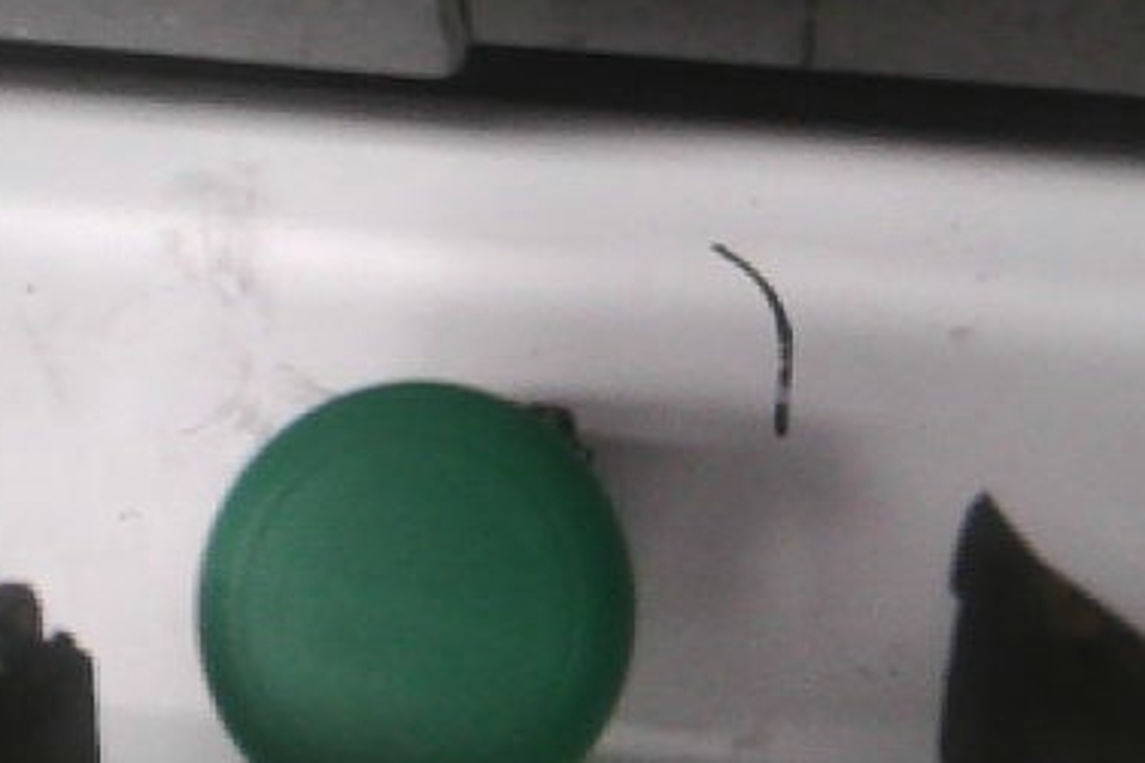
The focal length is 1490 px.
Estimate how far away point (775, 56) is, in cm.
15.5
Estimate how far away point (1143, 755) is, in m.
0.085
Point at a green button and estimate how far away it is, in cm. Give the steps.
Pixel: (417, 566)
Edges: (201, 611), (633, 611)
Apparent size = 633 - 201 = 432 px
True size: about 3.8 cm
Depth = focal length * true size / apparent size = 1490 * 3.8 / 432 = 13.1 cm
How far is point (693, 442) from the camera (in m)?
0.206
